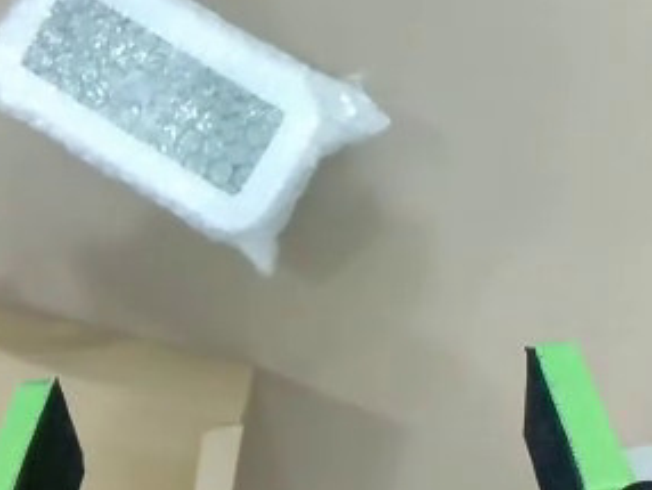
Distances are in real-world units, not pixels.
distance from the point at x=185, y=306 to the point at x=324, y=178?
About 3.6 inches
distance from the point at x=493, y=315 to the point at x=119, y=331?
About 7.2 inches
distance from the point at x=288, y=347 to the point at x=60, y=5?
About 7.5 inches
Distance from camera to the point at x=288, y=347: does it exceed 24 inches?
No
